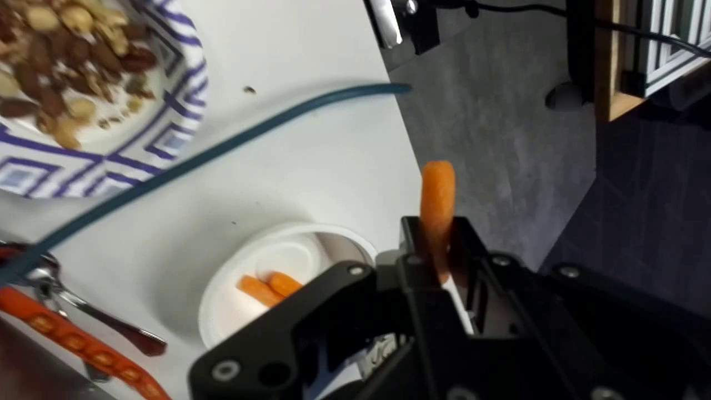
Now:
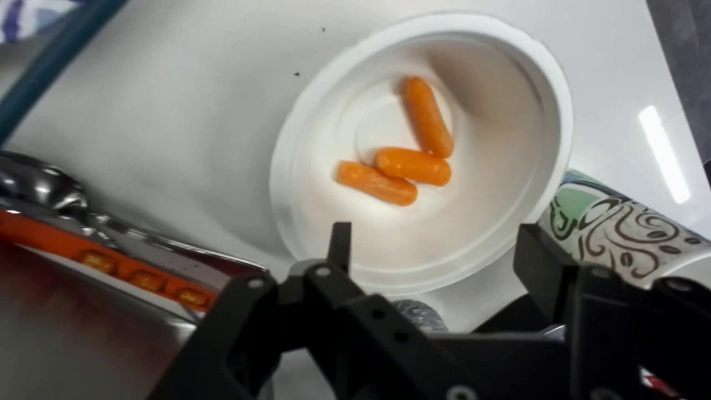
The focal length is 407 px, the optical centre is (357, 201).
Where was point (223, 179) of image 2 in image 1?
[160, 276]
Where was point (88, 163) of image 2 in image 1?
[68, 253]
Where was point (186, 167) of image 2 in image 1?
[138, 265]
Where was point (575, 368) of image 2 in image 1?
on the gripper
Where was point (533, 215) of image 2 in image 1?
hidden
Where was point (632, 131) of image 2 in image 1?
hidden
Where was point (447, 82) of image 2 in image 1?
[321, 242]
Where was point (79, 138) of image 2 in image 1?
[71, 236]
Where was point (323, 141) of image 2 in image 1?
[237, 263]
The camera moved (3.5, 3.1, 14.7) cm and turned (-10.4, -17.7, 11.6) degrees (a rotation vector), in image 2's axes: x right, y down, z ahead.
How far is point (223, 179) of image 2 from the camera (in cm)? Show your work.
Same point in image 1: (160, 276)
Lens distortion: small
Corrected for the turn = (160, 276) rotated by (10.4, 17.7, -11.6) degrees = (310, 220)
Parallax in x = 310 - 223 = 87 px
Pixels from centre = 310 - 357 = -47 px
Depth = (focal length * move right - pixels from centre * move ahead) / parallax = (407 * 3.5 - (-47) * 14.7) / 87 = (1424.5 - (-690.9)) / 87 = 2115.4 / 87 = 24.3 cm
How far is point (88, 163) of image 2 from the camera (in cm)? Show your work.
Same point in image 1: (68, 253)
Lens distortion: small
Corrected for the turn = (68, 253) rotated by (10.4, 17.7, -11.6) degrees = (236, 213)
Parallax in x = 236 - 88 = 148 px
Pixels from centre = 236 - 357 = -121 px
Depth = (focal length * move right - pixels from centre * move ahead) / parallax = (407 * 3.5 - (-121) * 14.7) / 148 = (1424.5 - (-1778.7)) / 148 = 3203.2 / 148 = 21.6 cm
